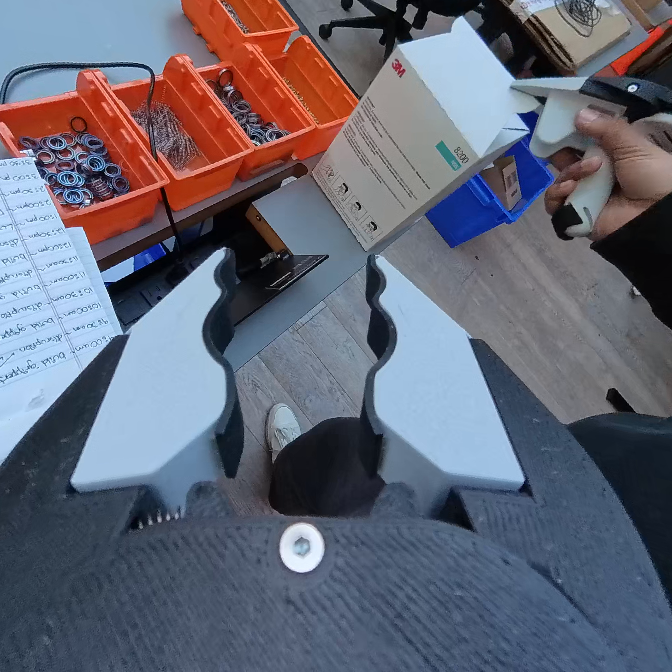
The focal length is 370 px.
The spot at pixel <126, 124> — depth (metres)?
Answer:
Around 0.330 metres.
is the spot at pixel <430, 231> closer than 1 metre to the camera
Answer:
No.
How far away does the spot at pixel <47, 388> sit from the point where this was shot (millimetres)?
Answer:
Around 228 millimetres.
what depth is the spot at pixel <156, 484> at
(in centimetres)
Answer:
Around 6.3 centimetres.
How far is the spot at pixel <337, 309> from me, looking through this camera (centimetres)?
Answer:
Around 138.3 centimetres.
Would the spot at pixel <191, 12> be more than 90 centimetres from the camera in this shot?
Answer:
No.
